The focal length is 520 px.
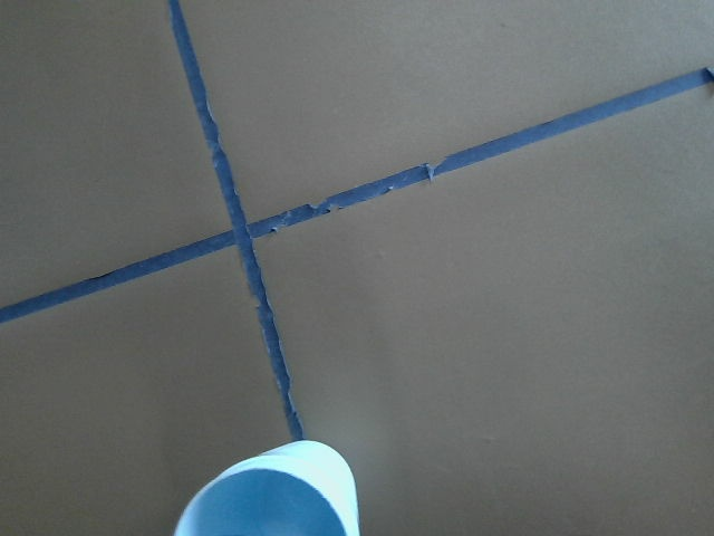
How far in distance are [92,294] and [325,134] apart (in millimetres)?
183

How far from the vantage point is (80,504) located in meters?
0.318

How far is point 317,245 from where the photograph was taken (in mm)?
325

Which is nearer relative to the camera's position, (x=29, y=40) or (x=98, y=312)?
(x=98, y=312)

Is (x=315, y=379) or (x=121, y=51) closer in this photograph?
(x=315, y=379)

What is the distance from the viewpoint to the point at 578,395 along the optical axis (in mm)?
301

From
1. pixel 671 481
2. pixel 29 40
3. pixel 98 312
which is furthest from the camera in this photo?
pixel 29 40

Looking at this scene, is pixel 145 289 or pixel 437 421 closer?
pixel 437 421

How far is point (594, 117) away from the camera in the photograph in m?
0.320

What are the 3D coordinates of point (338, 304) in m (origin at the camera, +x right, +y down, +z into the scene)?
(-0.012, 0.024, 0.319)

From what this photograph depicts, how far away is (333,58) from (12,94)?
22.4cm

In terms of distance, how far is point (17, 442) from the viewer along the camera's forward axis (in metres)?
0.327

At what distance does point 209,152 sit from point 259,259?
0.080 metres

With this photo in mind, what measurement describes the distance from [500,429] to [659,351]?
10.3 cm

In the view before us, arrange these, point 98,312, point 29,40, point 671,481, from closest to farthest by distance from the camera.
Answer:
point 671,481
point 98,312
point 29,40

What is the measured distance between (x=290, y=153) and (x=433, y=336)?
14.8 centimetres

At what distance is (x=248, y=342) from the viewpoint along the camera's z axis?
32.1cm

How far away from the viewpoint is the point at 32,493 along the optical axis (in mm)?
322

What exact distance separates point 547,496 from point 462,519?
0.050m

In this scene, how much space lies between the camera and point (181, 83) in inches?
13.63

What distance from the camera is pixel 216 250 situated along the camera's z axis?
330mm

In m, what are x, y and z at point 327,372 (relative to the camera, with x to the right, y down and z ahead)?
(-0.019, 0.065, 0.315)

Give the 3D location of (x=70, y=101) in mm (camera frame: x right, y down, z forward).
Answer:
(-196, -113, 352)
